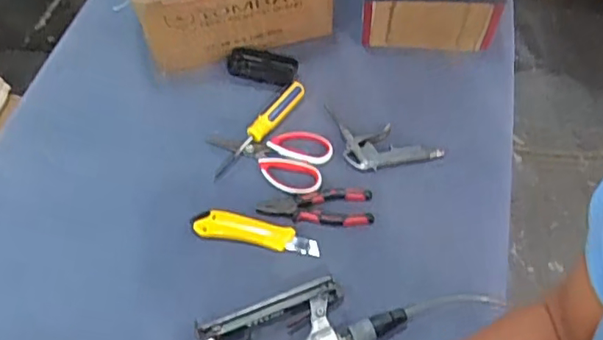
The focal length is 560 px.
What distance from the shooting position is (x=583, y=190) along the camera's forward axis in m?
1.562

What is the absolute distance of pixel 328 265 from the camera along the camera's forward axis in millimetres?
705

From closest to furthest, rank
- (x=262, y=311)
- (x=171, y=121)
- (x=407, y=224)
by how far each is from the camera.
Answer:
(x=262, y=311) → (x=407, y=224) → (x=171, y=121)

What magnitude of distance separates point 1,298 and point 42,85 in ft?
1.152

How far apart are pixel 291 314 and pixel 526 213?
1104mm

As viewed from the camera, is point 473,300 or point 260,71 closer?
point 473,300

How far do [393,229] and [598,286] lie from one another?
0.434 metres

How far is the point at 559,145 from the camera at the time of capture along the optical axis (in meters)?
1.631

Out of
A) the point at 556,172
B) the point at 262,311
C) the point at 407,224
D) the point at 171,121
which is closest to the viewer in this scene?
the point at 262,311

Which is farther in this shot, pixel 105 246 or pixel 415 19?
pixel 415 19

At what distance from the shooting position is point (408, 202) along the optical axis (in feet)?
2.503

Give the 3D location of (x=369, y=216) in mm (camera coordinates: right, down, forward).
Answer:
(91, 63, 749)

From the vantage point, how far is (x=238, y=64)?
0.903 metres

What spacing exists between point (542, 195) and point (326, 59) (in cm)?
97.8

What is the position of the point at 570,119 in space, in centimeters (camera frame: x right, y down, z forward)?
(80.5, -15.1, 166.7)

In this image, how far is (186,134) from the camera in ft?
2.688

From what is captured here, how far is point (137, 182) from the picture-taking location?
0.776 m

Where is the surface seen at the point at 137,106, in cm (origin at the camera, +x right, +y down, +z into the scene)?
(-25.0, -9.7, 84.6)

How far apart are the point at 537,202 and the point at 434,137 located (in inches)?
36.18

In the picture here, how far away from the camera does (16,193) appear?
2.696 ft

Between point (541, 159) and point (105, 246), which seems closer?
point (105, 246)

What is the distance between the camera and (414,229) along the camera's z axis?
74.2cm

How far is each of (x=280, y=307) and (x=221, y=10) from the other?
0.441 metres
